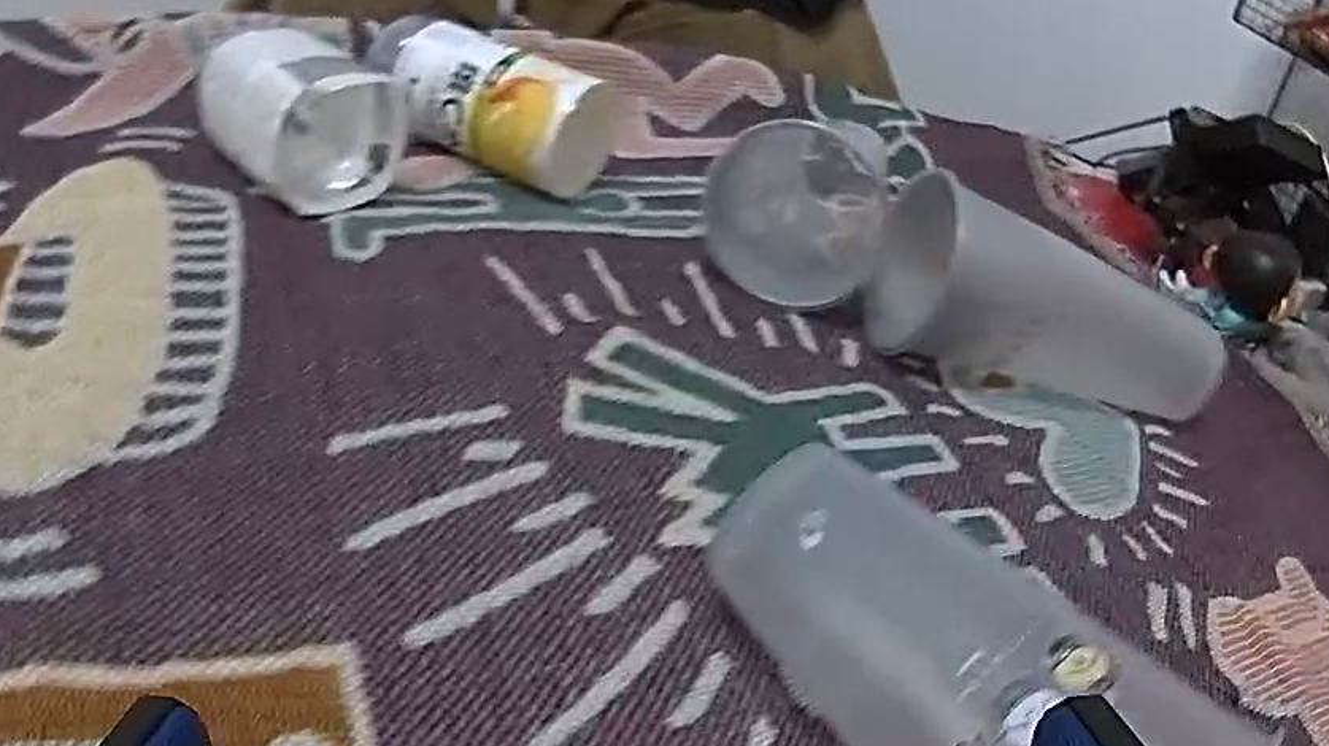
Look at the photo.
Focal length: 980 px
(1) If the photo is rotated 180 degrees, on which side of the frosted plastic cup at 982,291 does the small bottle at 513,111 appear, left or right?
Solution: Right.
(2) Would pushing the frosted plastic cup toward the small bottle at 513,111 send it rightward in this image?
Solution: No.
